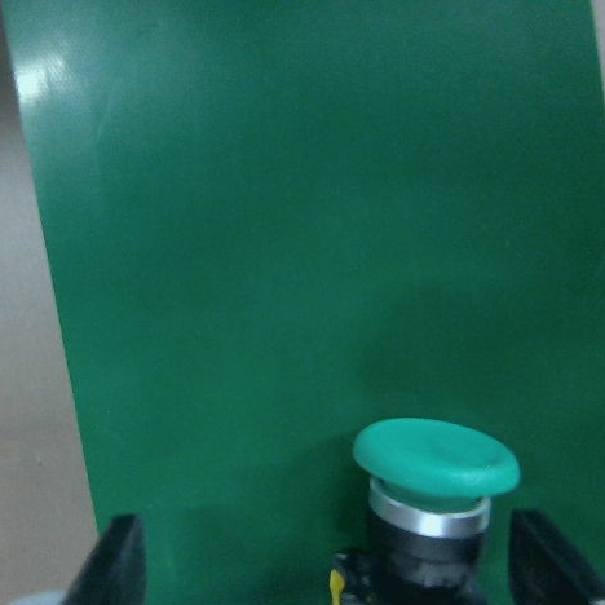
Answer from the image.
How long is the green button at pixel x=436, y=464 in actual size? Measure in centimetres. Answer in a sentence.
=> A ruler laid along the green button at pixel x=436, y=464 would read about 3.8 cm.
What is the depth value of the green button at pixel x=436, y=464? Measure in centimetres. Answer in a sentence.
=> The green button at pixel x=436, y=464 is at a depth of 13.7 cm.
